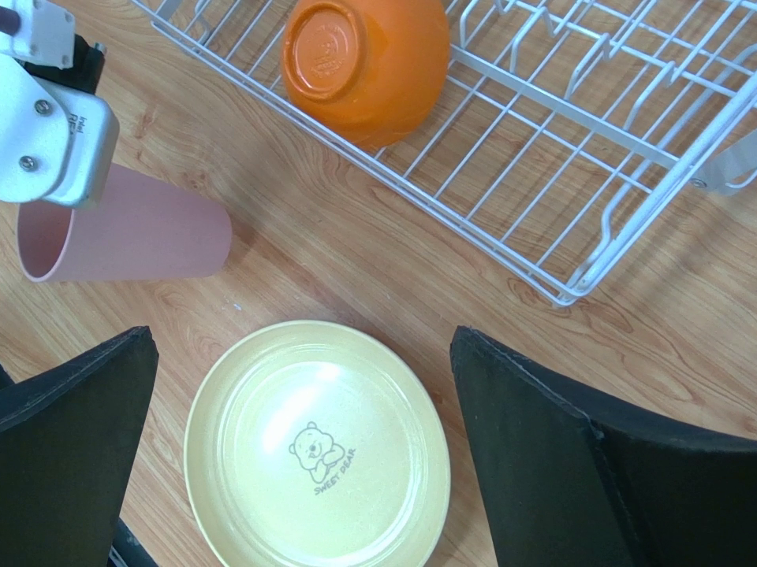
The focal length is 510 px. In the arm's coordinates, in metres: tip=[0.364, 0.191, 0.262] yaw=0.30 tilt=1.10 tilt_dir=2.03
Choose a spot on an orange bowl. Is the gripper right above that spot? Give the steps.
Orange bowl: at (368, 59)
Where the gripper would land: (399, 364)
Gap right in the picture: about 0.002 m
Gap up in the picture: about 0.170 m
Picture right, in the arm's axes = (cos(yaw), sin(yaw)) = (cos(0.30), sin(0.30)) = (0.955, 0.296)
Picture up, in the arm's axes = (-sin(yaw), cos(yaw)) = (-0.296, 0.955)
Move = gap right * picture right + gap up * picture up = 0.002 * (0.955, 0.296) + 0.170 * (-0.296, 0.955) = (-0.048, 0.163) m
Goal = tip + move = (0.364, 0.191) + (-0.048, 0.163) = (0.316, 0.354) m
Distance to move = sqrt((-0.048)^2 + 0.163^2) = 0.170 m
Lined up (within 0.02 m)? 0.170 >= 0.02, so no
